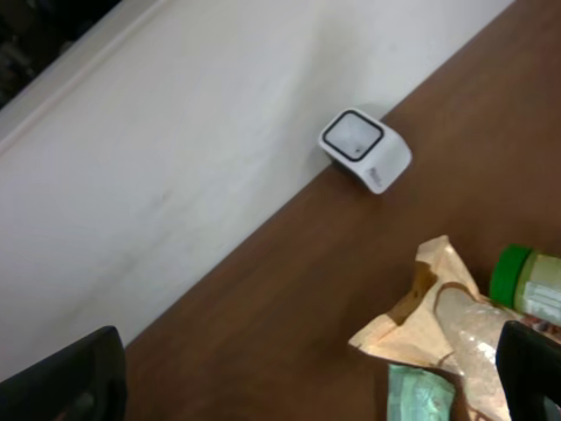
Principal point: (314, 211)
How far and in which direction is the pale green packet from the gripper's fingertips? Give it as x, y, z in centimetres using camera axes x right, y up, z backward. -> (10.7, -14.6, -27.9)
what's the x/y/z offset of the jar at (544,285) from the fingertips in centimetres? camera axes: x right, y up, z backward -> (21.6, -3.6, -25.6)
